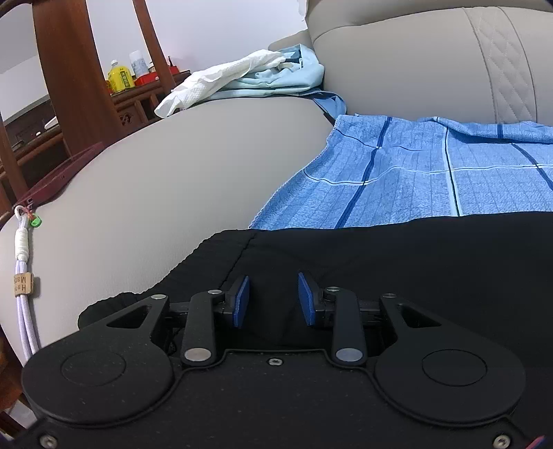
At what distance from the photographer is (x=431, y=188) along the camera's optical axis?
19.3cm

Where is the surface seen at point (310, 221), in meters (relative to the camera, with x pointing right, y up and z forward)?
(0.032, -0.001, 0.239)

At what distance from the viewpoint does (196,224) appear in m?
0.220

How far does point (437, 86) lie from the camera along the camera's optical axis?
30.4 centimetres

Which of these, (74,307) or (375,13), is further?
(375,13)

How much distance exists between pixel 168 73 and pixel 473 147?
1.987ft

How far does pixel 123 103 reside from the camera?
2.513ft

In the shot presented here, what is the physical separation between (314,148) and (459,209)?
0.216 metres

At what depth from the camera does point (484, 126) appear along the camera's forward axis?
0.259 m

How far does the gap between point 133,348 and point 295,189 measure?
0.245 metres

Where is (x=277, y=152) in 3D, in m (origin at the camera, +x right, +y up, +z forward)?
(0.001, 0.081, 0.304)

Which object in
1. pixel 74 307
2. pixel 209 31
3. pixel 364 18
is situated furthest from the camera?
pixel 209 31

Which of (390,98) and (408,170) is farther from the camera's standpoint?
(390,98)

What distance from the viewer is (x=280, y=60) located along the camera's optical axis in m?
0.461

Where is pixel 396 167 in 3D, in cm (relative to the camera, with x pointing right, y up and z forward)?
(12.6, 5.5, 24.8)

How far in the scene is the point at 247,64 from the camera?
1.267 ft

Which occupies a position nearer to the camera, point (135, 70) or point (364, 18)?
point (364, 18)

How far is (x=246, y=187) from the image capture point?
260 millimetres

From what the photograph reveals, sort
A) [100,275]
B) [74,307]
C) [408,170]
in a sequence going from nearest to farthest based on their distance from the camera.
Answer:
[74,307] < [100,275] < [408,170]

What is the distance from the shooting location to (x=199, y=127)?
1.020ft

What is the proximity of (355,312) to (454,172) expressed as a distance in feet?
0.665

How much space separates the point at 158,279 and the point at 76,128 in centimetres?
44.8

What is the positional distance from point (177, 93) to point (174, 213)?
0.974 ft
